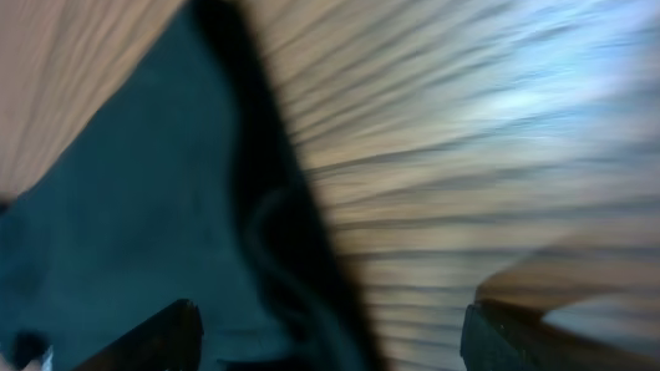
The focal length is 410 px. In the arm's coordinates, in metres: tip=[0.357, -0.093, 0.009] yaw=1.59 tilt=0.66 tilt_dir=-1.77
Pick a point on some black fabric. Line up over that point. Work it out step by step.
Black fabric: pixel (166, 217)
Going straight down, the gripper lands at: (382, 280)
Gap right in the image ≈ -0.108 m
Gap up in the image ≈ -0.008 m (measured parallel to the ground, though from here the point appears above the landing spot)
Image right, in the arm's axes = (cos(yaw), sin(yaw)) = (cos(1.59), sin(1.59)) = (-0.019, 1.000)
Image up, in the arm's axes = (-sin(yaw), cos(yaw)) = (-1.000, -0.019)
Move = gap right × image right + gap up × image up = -0.108 × (-0.019, 1.000) + (-0.008) × (-1.000, -0.019) = (0.010, -0.108) m
New position = tip + move = (0.357, -0.093) + (0.010, -0.108) = (0.367, -0.201) m
Distance to move = √(0.010² + (-0.108)²) = 0.108 m
Lined up before the move (within 0.02 m)? 0.108 ≥ 0.02, so no
